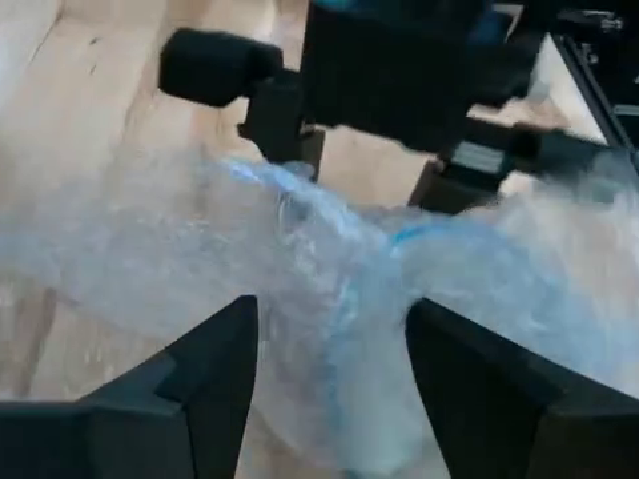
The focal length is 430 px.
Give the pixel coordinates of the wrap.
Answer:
[308, 253]

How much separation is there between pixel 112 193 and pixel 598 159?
25.5cm

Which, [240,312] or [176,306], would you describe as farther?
[176,306]

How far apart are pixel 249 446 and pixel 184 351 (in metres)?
0.14

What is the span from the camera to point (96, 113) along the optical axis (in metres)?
0.30

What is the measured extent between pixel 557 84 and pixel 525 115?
2.41 inches

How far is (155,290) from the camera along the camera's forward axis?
228 millimetres

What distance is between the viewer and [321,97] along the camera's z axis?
151 millimetres

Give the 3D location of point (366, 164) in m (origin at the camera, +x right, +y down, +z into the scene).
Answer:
(0.033, -0.053, 0.306)

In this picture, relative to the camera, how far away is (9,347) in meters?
0.21

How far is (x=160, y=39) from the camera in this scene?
0.36 m

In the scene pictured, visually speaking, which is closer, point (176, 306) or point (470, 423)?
point (470, 423)

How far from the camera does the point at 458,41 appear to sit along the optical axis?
0.11 m

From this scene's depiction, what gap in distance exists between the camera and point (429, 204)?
7.34 inches

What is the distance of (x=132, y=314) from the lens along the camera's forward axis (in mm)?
222

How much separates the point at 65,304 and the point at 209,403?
199 mm

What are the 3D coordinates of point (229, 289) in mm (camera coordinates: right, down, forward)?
(-48, 27, 228)
